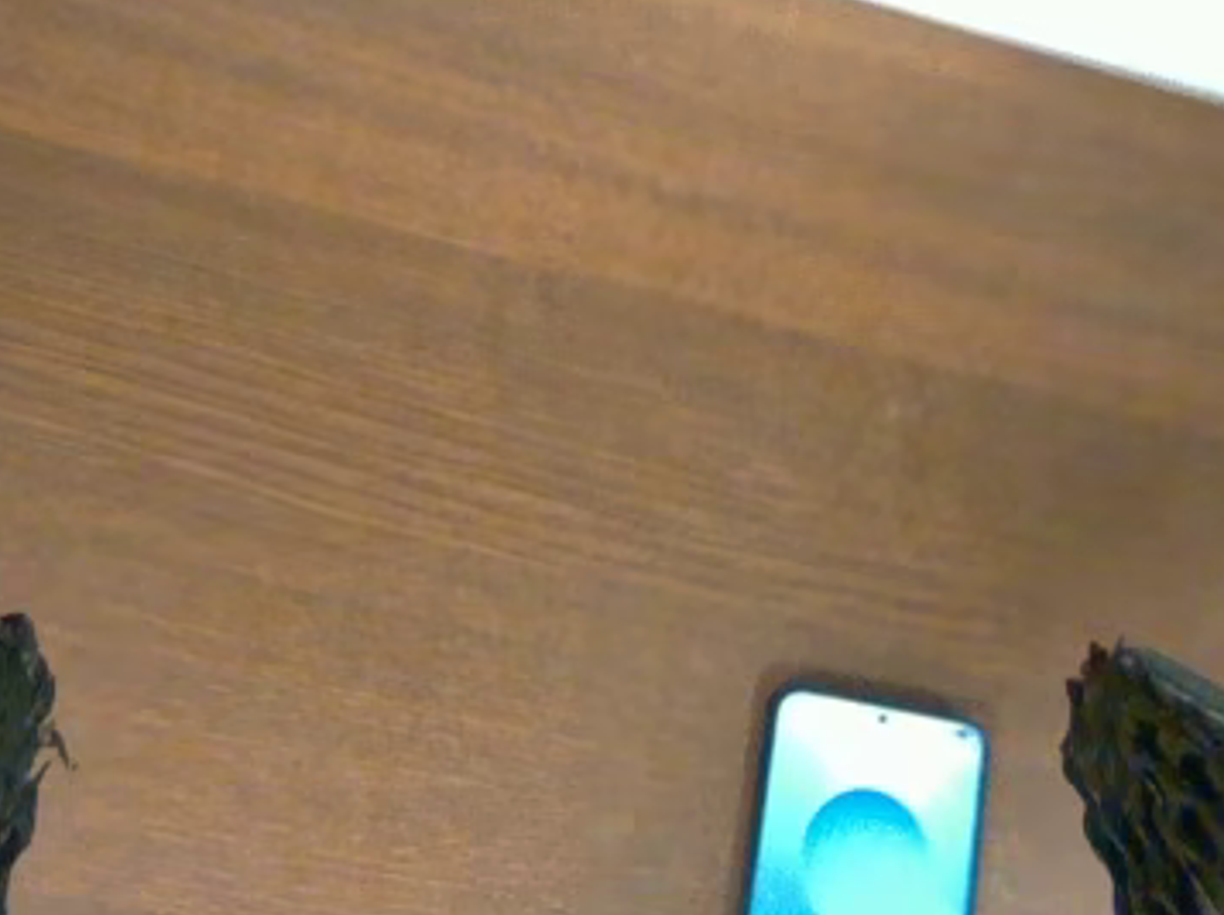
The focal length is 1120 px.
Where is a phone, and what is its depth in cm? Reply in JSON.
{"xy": [865, 837], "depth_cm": 36.4}
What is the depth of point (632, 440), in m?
0.399
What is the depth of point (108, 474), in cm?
36.8
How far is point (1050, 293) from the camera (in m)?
0.441
